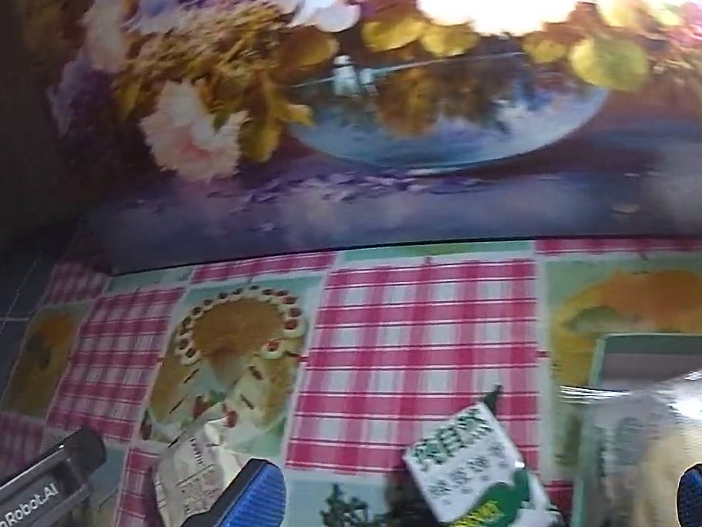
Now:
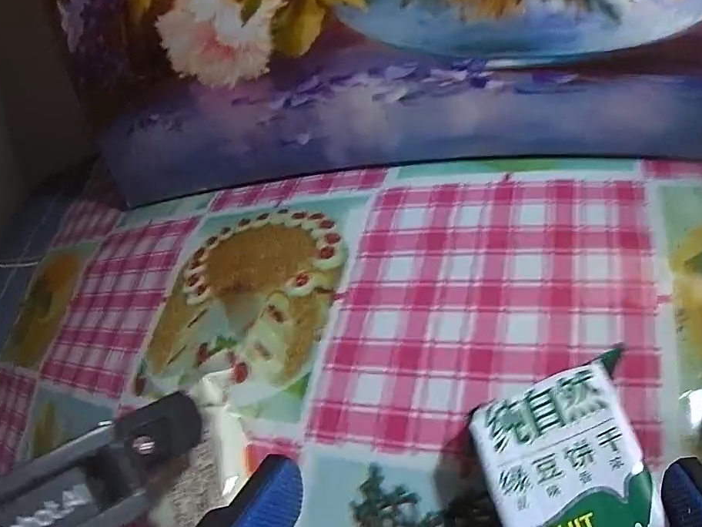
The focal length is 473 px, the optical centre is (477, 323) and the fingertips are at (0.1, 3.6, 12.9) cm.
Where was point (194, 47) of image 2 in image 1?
[174, 147]
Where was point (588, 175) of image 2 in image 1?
[491, 256]
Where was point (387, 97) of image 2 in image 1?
[333, 197]
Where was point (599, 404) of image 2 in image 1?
[487, 430]
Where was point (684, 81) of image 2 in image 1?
[565, 176]
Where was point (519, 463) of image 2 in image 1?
[440, 477]
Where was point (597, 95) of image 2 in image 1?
[496, 192]
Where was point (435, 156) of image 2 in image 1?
[373, 242]
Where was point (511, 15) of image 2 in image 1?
[426, 133]
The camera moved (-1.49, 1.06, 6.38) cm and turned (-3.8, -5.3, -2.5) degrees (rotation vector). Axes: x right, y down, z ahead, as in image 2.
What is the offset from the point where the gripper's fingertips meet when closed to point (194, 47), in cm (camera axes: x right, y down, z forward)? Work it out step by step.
In image 1: (174, 147)
Lens distortion: too large to triangulate
Depth ≈ 18.9 cm
Right of the camera ≈ -15.3 cm
Down from the camera ≈ -14.9 cm
From the fingertips = (right, down, depth) − fingertips = (-15.3, -14.9, 18.9) − (0.1, 3.6, 12.9) = (-15.4, -18.5, 6.0) cm
Between the fingers? no
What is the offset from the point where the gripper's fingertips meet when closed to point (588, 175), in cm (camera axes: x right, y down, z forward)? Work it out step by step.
In image 1: (491, 256)
Lens distortion: too large to triangulate
Depth ≈ 19.9 cm
Right of the camera ≈ 4.9 cm
Down from the camera ≈ -6.6 cm
From the fingertips = (right, down, depth) − fingertips = (4.9, -6.6, 19.9) − (0.1, 3.6, 12.9) = (4.8, -10.2, 7.0) cm
Between the fingers? no
